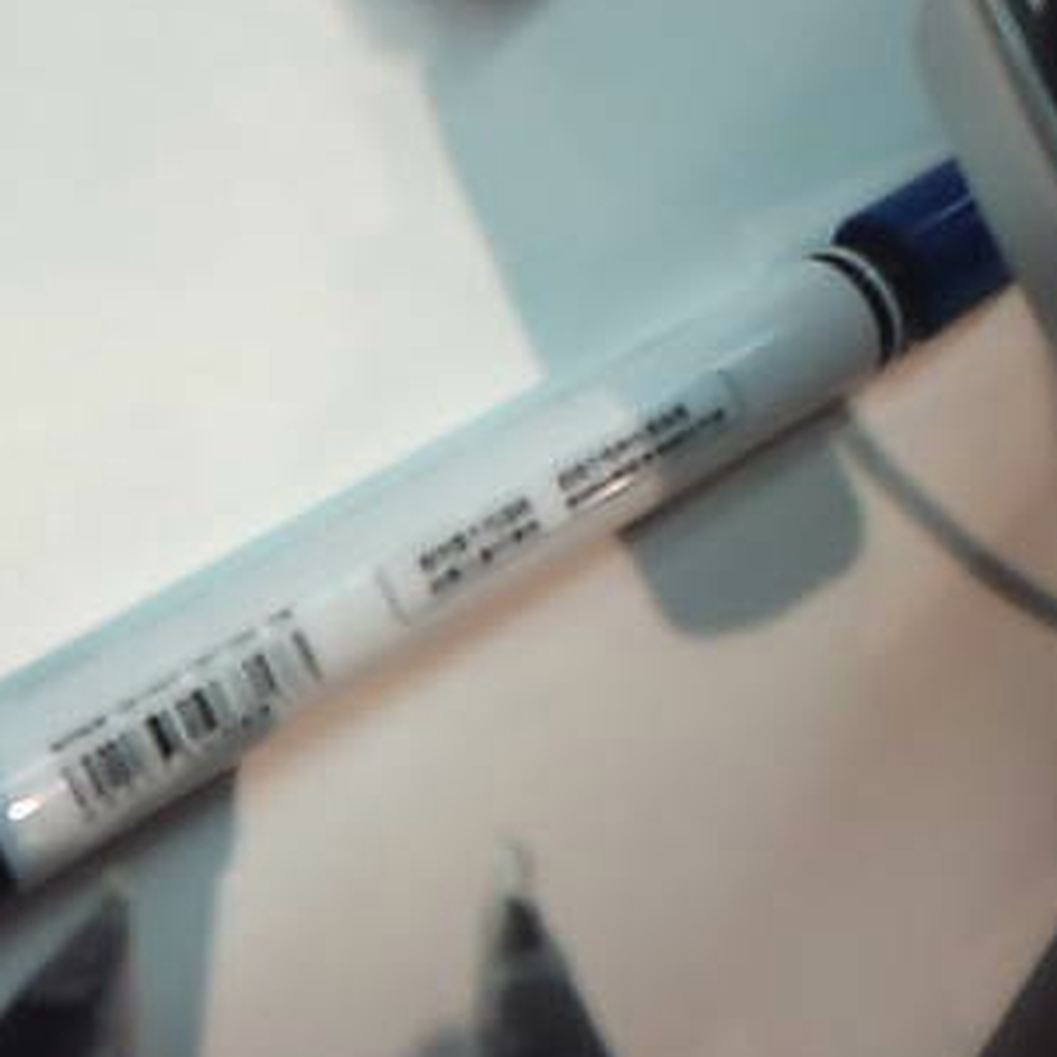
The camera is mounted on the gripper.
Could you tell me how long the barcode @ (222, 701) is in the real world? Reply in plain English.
Best guess, 2.4 centimeters.
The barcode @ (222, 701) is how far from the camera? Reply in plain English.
14.0 centimeters.
